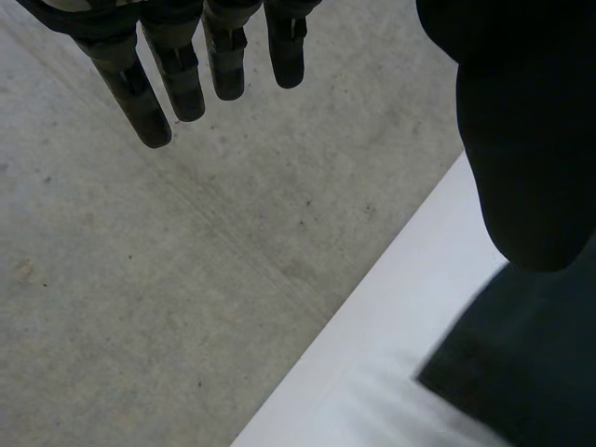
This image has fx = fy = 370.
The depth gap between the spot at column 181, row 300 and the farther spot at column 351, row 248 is ninety millimetres.
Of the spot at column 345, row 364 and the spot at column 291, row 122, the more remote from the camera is the spot at column 291, row 122.
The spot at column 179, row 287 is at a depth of five hundred eighty-seven millimetres.
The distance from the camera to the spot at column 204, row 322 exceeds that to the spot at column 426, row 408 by two hundred ninety millimetres.
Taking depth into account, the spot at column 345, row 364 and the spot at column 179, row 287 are two hundred ninety millimetres apart.
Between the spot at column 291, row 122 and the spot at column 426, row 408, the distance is five hundred twenty-five millimetres.
